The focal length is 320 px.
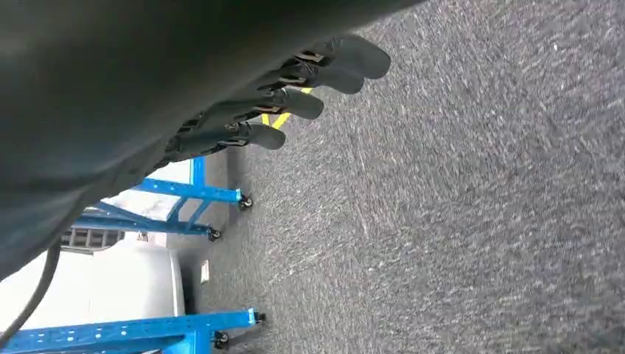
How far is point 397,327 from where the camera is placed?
49.1 centimetres

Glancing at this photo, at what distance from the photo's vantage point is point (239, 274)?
893 millimetres

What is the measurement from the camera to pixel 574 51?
1.131ft

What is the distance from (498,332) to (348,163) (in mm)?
348

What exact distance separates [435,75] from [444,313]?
1.126ft

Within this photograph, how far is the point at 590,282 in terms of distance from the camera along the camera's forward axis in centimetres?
31.5

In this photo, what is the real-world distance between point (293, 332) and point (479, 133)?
1.814 ft

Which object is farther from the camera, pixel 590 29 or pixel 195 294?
pixel 195 294

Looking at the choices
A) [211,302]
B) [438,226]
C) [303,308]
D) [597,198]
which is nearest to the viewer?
[597,198]

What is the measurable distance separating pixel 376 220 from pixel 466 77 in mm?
258

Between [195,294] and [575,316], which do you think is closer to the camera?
[575,316]

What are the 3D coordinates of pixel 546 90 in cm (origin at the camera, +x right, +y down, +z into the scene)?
(26.6, -10.3, 36.2)

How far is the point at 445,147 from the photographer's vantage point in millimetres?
451

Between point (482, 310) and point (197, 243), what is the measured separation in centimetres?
99.0

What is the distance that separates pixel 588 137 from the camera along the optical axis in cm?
33.0

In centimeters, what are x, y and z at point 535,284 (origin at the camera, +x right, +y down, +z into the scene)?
(24.6, 11.9, 35.2)

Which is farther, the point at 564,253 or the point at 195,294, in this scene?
the point at 195,294

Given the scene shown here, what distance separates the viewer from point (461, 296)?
41.8 centimetres

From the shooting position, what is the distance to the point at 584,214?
0.324 meters

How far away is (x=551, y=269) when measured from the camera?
1.120 feet

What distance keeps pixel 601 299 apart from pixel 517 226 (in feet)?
0.327

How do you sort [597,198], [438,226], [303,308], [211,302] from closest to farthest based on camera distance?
[597,198], [438,226], [303,308], [211,302]

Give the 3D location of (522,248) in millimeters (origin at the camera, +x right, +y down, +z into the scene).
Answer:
(240, 81, 366)
